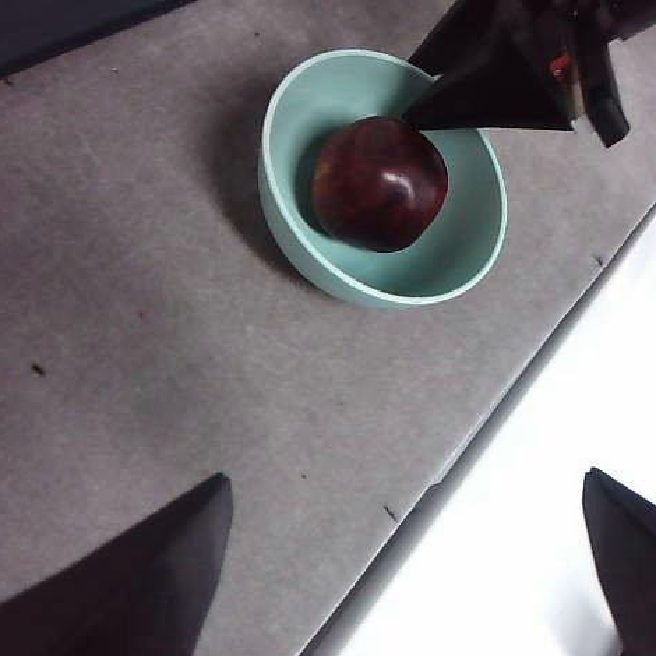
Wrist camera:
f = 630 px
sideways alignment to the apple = 1.4 cm to the left.
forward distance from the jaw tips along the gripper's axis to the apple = 17.5 cm.
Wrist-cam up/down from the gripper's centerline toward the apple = Up.
